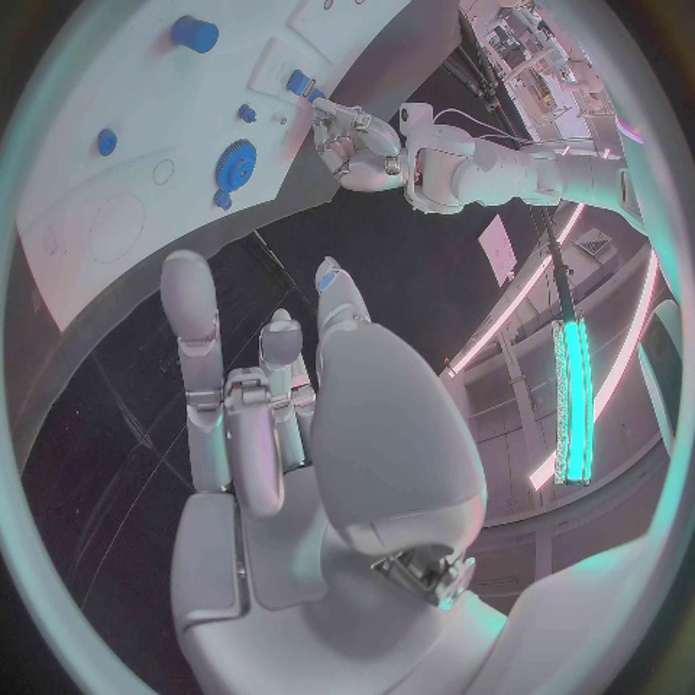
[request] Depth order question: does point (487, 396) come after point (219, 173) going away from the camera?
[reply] yes
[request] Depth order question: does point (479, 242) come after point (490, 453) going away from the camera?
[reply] no
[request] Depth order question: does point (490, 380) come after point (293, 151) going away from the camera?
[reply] yes
